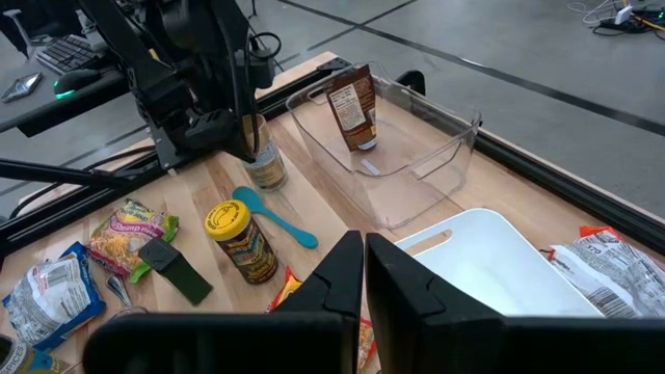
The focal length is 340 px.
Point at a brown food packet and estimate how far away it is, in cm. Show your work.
Pixel: (349, 87)
Edge pixels: (345, 74), (369, 148)
Apparent size = √((369 − 345)² + (148 − 74)²) = 78 px
Actual size ≈ 12.8 cm
Depth = focal length × actual size ÷ apparent size = 340 × 12.8 ÷ 78 = 55.8 cm
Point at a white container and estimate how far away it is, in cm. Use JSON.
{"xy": [485, 260], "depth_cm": 36.3}
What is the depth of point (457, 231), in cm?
34.3
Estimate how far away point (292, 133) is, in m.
0.65
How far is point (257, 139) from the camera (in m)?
0.45
